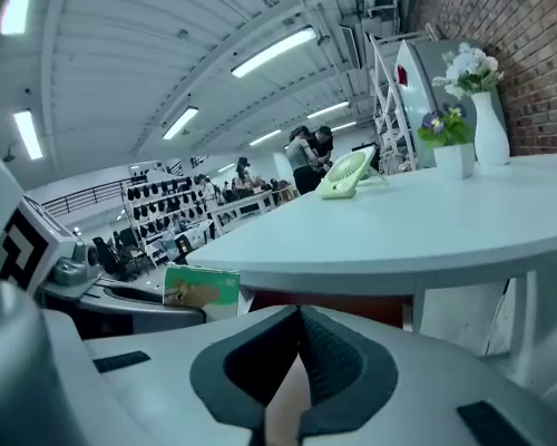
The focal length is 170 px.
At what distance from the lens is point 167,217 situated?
3.874 m

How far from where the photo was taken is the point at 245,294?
343 mm

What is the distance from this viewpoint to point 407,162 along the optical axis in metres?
1.414

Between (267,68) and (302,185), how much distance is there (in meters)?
2.284

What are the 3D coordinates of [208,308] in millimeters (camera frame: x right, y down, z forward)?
(-67, 80, 146)

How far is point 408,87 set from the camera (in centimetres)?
76.9

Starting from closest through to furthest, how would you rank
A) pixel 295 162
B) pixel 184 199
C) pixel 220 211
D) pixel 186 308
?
pixel 186 308, pixel 220 211, pixel 295 162, pixel 184 199

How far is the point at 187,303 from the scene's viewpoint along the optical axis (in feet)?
0.462

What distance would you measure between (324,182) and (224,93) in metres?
3.547

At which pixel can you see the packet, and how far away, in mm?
[201,288], 148 mm

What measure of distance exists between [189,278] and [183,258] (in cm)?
220.4

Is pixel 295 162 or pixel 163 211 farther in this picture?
pixel 163 211

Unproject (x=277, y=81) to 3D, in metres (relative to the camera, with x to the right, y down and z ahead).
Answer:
(-0.085, -2.808, 2.807)

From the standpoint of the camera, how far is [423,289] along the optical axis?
0.145 meters

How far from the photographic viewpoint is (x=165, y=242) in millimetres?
1613

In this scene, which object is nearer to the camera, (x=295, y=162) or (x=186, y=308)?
(x=186, y=308)

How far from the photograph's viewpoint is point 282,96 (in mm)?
3195

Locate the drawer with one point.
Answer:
(331, 307)

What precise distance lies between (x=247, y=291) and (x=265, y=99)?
167.08 inches
